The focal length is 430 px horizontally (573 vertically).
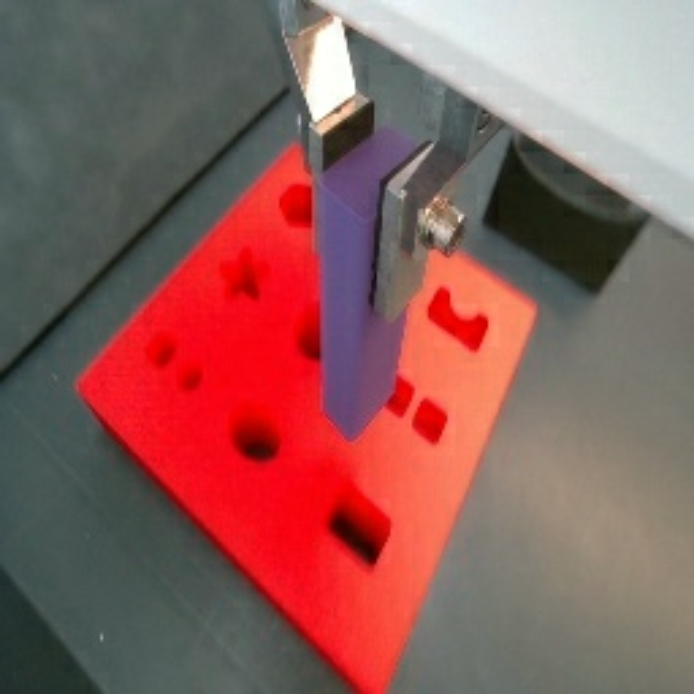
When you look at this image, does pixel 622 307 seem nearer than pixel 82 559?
No

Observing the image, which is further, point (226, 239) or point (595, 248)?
point (595, 248)

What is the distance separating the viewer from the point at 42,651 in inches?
9.27

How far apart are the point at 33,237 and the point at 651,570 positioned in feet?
1.60

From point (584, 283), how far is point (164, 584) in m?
0.39

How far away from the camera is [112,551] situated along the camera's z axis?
27.4cm

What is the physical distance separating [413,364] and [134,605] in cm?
21.2

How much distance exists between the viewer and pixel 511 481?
310mm

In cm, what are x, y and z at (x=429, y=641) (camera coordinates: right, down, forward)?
(5.7, 13.7, 26.4)

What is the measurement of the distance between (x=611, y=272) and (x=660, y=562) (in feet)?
0.59

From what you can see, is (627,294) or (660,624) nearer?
(660,624)

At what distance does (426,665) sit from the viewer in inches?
10.16

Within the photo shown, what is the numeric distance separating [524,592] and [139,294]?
34.0 centimetres

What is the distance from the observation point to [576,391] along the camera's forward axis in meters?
0.34

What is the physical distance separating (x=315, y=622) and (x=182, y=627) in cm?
9.4

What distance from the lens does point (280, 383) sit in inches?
10.87

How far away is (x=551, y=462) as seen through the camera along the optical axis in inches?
12.52

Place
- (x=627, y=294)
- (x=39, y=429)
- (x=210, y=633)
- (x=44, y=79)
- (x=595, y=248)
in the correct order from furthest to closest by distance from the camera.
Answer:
(x=627, y=294), (x=595, y=248), (x=44, y=79), (x=39, y=429), (x=210, y=633)

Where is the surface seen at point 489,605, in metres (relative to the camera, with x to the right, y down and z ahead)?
(0.098, 0.125, 0.274)

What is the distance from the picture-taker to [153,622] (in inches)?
10.19

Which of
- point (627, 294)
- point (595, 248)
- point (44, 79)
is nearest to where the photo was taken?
point (44, 79)

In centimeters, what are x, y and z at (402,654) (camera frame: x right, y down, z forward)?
(3.9, 14.1, 26.0)

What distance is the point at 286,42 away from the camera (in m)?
0.11
